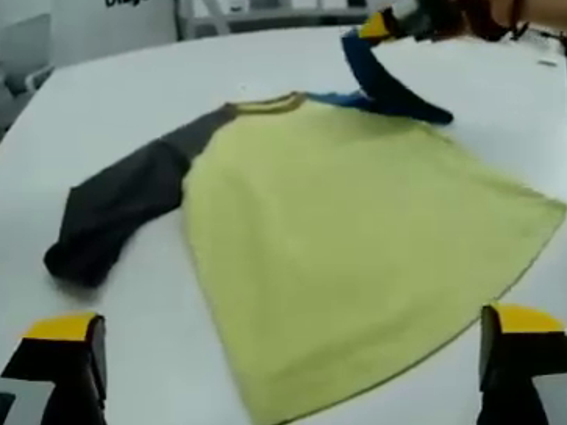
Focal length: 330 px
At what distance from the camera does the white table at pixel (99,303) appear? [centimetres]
about 22.0 cm
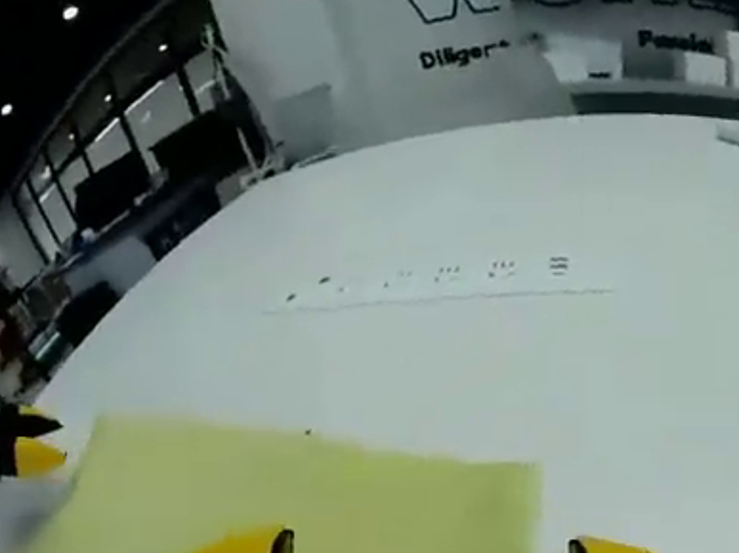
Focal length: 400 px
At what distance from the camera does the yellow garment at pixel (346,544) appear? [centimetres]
about 14.4 cm
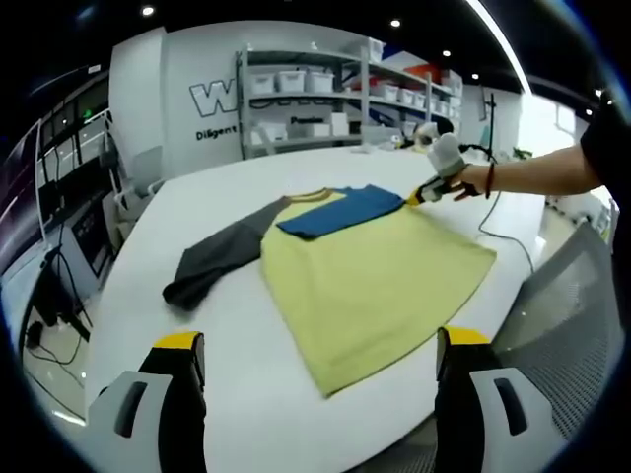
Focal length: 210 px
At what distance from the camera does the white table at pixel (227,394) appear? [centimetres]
about 13.9 cm
